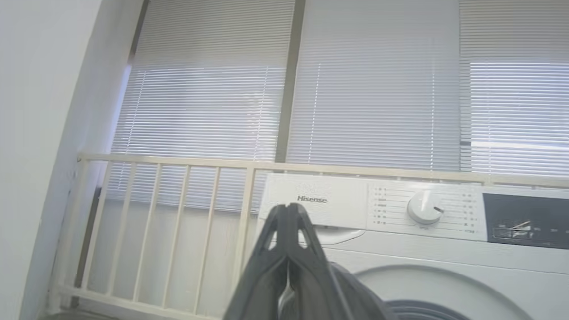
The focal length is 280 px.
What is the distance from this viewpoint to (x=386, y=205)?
453 mm

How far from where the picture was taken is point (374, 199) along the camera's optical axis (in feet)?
1.503

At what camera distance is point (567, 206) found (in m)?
0.415

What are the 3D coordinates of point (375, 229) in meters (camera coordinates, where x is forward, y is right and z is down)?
(0.447, 0.145, 0.112)

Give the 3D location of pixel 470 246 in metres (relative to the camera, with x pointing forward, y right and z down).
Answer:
(0.420, 0.286, 0.133)

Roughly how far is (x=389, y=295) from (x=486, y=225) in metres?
0.188

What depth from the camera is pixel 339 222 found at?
458 mm

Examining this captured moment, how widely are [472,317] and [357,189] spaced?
25.4cm

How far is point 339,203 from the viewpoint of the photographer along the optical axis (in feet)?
1.531

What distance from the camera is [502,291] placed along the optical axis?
397 mm

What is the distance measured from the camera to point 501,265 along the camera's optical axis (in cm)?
40.6

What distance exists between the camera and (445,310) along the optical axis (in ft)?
1.348

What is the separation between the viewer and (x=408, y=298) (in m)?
0.421

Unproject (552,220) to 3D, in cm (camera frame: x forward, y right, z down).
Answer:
(41.2, 41.7, 9.4)

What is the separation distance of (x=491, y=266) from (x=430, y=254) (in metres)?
0.092
